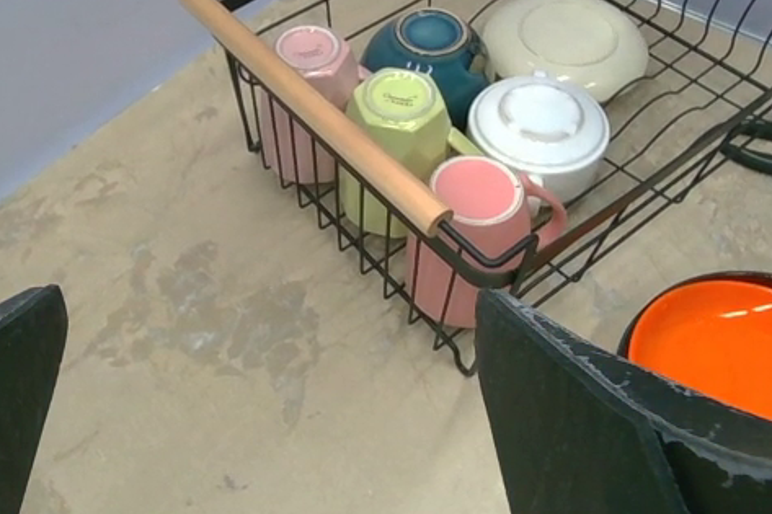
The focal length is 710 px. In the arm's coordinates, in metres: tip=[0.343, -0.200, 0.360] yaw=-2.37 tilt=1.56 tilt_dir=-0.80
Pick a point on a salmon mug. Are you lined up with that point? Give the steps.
Salmon mug: at (482, 191)
Where the gripper would land if lowered straight down: below the image
Error right in the image ~ 0.102 m
Error up in the image ~ 0.205 m
Image right, in the arm's axes = (cos(yaw), sin(yaw)) = (cos(-2.37), sin(-2.37)) = (-0.717, -0.697)
Image up, in the arm's axes = (-sin(yaw), cos(yaw)) = (0.697, -0.717)
Move = error right * image right + error up * image up = 0.102 * (-0.717, -0.697) + 0.205 * (0.697, -0.717) = (0.070, -0.218) m
Target = tip + move = (0.343, -0.200) + (0.070, -0.218) = (0.413, -0.418) m
Length of the move = sqrt(0.070**2 + (-0.218)**2) = 0.229 m
Lined up (within 0.02 m)? 0.229 >= 0.02, so no
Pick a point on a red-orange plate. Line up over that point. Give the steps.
Red-orange plate: at (732, 338)
Where the gripper would land if lowered straight down: below the image
Error right in the image ~ 0.263 m
Error up in the image ~ 0.147 m
Image right, in the arm's axes = (cos(yaw), sin(yaw)) = (cos(-2.37), sin(-2.37)) = (-0.717, -0.697)
Image up, in the arm's axes = (-sin(yaw), cos(yaw)) = (0.697, -0.717)
Move = error right * image right + error up * image up = 0.263 * (-0.717, -0.697) + 0.147 * (0.697, -0.717) = (-0.086, -0.289) m
Target = tip + move = (0.343, -0.200) + (-0.086, -0.289) = (0.257, -0.489) m
Length of the move = sqrt((-0.086)**2 + (-0.289)**2) = 0.302 m
Lined up before moving (within 0.02 m)? 0.302 >= 0.02, so no
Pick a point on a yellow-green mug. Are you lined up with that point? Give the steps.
Yellow-green mug: at (395, 110)
Where the gripper would land if lowered straight down: below the image
Error right in the image ~ 0.055 m
Error up in the image ~ 0.276 m
Image right, in the arm's axes = (cos(yaw), sin(yaw)) = (cos(-2.37), sin(-2.37)) = (-0.717, -0.697)
Image up, in the arm's axes = (-sin(yaw), cos(yaw)) = (0.697, -0.717)
Move = error right * image right + error up * image up = 0.055 * (-0.717, -0.697) + 0.276 * (0.697, -0.717) = (0.153, -0.236) m
Target = tip + move = (0.343, -0.200) + (0.153, -0.236) = (0.496, -0.436) m
Length of the move = sqrt(0.153**2 + (-0.236)**2) = 0.281 m
Lined up (within 0.02 m)? 0.281 >= 0.02, so no
